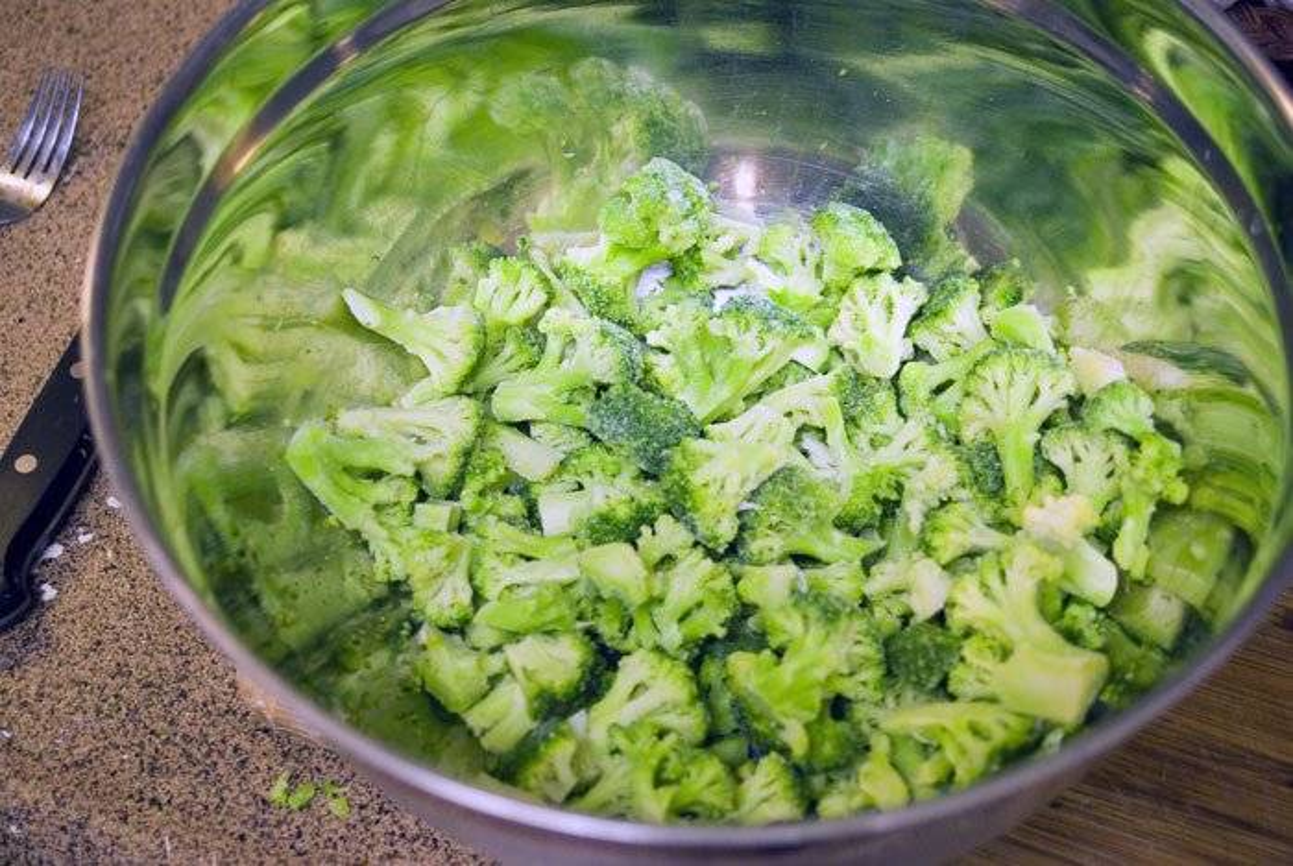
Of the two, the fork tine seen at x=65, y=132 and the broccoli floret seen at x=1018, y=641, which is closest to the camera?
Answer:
broccoli floret
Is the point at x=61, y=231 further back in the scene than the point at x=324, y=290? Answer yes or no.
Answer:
yes
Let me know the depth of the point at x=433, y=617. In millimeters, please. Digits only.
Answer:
525
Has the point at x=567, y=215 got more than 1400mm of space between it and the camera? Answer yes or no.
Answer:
no
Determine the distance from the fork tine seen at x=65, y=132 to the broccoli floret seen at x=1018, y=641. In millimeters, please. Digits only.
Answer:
372
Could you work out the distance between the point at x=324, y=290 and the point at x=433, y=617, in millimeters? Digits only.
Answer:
103
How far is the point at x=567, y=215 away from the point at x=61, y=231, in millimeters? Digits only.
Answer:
176
